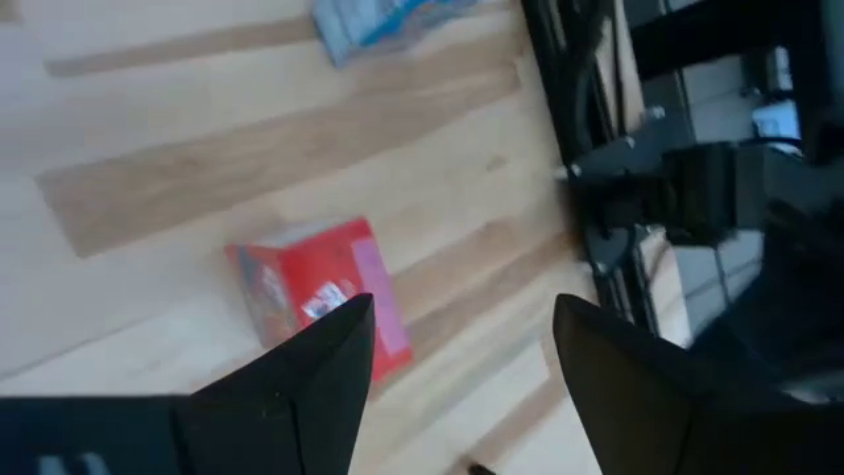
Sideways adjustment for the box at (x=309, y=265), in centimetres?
Probably 5.8 centimetres to the left.
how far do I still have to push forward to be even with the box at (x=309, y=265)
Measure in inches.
2.6 inches.
